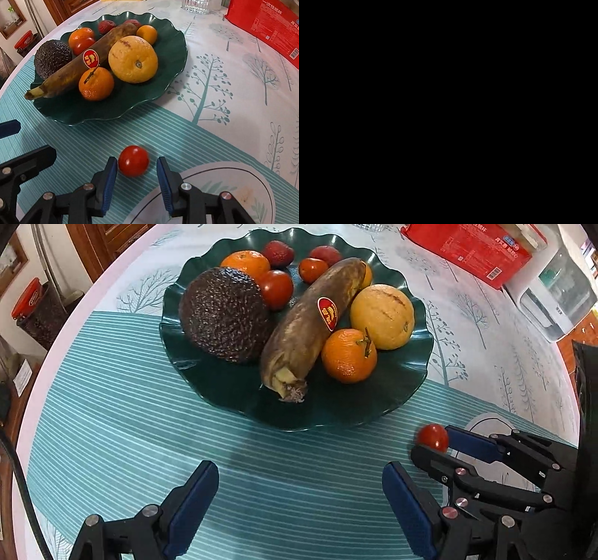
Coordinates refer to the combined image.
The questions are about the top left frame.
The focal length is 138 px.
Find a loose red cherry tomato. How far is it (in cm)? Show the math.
Position in the image: (133, 160)
Endpoints: (133, 145), (133, 177)
Size in the image = 177 - 145 = 32 px
Physical size ≈ 2.8 cm
Depth = focal length * physical size / size in the image = 138 * 2.8 / 32 = 12.1 cm
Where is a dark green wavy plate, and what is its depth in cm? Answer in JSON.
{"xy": [169, 43], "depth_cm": 16.7}
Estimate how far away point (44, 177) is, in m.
0.14
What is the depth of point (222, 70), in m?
0.16
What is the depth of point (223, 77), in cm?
15.5
